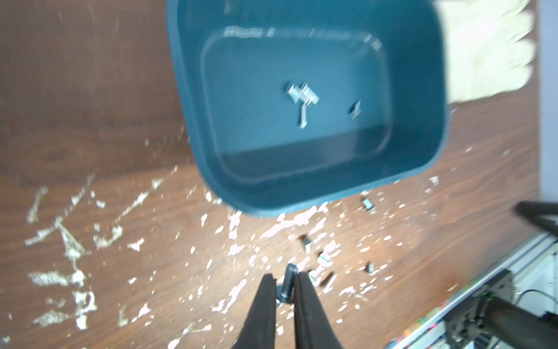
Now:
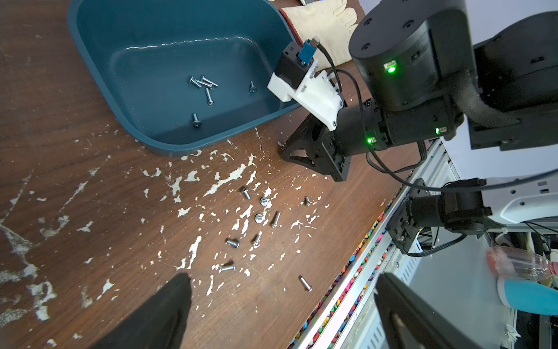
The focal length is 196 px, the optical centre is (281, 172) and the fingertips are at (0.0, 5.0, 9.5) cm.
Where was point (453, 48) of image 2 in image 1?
out of view
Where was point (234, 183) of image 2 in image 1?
[297, 229]
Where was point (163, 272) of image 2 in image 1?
[198, 310]
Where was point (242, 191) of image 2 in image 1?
[303, 240]
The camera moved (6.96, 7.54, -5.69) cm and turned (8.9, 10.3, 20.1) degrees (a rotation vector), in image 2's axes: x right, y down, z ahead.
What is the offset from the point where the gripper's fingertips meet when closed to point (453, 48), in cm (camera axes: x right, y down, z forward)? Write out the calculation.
Match in image 1: out of view, so can't triangulate
Estimated depth ≈ 11.9 cm
Right of the camera ≈ 10.5 cm
Down from the camera ≈ -7.1 cm
Offset = (right, down, depth) − fingertips = (10.5, -7.1, 11.9) − (0.0, 5.0, 9.5) = (10.5, -12.1, 2.4) cm
Between the fingers? no
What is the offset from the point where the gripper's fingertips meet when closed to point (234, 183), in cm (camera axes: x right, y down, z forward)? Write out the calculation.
Match in image 1: (297, 229)
Lens distortion: small
With the camera's turn undone = (297, 229) rotated by (-8.9, -10.3, -20.1) degrees = (287, 259)
Disparity in y = 259 − 183 = 76 px
Pixels from centre = 259 − 172 = 87 px
Depth = (focal length × move down − pixels from centre × move ahead) / disparity = (196 × 7.54 − 87 × (-5.69)) / 76 = (1477.84 − (-495.03)) / 76 = 1972.87 / 76 = 26.0 cm
Right of the camera = (x − centre x) × depth / focal length = (234 − 281) × 26.0 / 196 = -6.2 cm
Down from the camera = (y − centre y) × depth / focal length = (183 − 172) × 26.0 / 196 = 1.5 cm
Offset = (right, down, depth) − fingertips = (-6.2, 1.5, 26.0) − (0.0, 5.0, 9.5) = (-6.2, -3.5, 16.5) cm
Between the fingers? no
